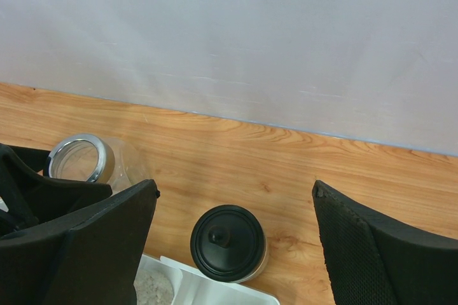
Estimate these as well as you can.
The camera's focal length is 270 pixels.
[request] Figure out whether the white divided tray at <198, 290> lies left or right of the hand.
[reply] left
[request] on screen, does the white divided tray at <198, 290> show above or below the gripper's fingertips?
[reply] below
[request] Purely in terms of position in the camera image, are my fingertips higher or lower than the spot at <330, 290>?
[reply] higher
